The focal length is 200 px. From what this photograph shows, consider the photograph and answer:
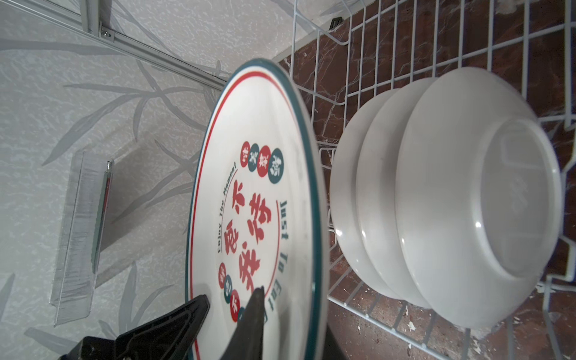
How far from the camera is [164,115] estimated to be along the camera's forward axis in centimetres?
65.4

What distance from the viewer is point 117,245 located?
0.587 m

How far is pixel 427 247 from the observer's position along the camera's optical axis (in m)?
0.143

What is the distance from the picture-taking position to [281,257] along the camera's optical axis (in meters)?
0.096

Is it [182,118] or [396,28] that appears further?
[182,118]

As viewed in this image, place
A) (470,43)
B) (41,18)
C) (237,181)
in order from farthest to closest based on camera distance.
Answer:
1. (41,18)
2. (470,43)
3. (237,181)

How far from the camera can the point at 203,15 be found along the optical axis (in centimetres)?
47.7

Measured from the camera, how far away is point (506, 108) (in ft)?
0.492

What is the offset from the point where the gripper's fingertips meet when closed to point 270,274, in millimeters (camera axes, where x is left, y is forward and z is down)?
(4, 12, -5)

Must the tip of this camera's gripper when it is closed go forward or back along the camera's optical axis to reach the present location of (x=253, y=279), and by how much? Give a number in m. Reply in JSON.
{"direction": "forward", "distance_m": 0.029}

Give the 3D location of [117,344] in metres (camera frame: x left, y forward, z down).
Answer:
(0.134, 0.166, 0.126)

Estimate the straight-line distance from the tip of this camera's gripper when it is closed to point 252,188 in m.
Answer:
0.065

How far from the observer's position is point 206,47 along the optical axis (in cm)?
58.4

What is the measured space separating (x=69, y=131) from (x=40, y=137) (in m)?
0.052

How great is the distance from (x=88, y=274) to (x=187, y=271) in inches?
17.66

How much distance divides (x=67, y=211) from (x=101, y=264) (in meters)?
0.160

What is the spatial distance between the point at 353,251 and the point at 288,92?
0.144 m

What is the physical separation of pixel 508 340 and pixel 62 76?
928 millimetres

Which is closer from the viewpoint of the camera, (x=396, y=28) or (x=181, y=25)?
(x=396, y=28)

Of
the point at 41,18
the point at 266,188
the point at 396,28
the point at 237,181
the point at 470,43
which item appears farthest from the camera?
the point at 41,18

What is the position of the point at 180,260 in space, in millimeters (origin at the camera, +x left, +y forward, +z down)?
(344, 700, 255)

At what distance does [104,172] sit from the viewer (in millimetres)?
476

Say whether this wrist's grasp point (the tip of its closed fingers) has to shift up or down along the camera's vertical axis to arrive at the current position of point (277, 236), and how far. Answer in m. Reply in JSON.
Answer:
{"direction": "up", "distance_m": 0.025}

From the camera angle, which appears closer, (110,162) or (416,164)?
(416,164)

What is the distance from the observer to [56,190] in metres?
0.502

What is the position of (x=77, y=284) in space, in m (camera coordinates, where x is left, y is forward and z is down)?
(0.462, 0.459, 0.218)

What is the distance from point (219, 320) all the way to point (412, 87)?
22.0 centimetres
